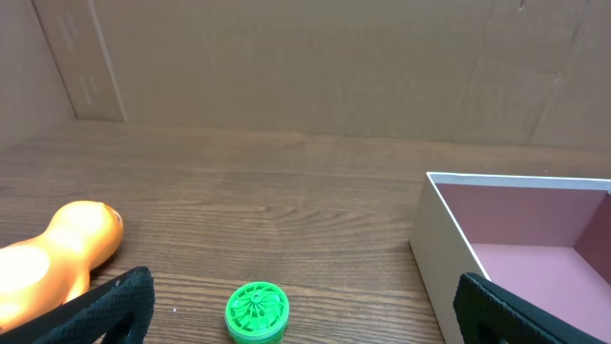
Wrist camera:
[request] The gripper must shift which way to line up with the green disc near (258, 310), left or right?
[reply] left
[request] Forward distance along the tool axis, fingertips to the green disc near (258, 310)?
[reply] ~10.0 cm
